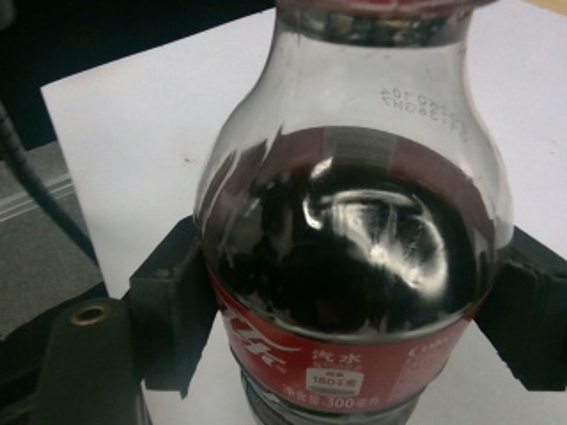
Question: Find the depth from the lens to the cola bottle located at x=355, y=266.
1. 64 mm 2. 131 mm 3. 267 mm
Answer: 1

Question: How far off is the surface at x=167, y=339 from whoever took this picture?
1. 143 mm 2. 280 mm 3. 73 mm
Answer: 3

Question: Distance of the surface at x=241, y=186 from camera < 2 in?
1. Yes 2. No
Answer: 2

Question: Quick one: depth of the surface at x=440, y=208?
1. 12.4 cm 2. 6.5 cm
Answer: 2

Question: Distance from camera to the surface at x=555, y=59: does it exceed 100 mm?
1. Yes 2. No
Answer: 1

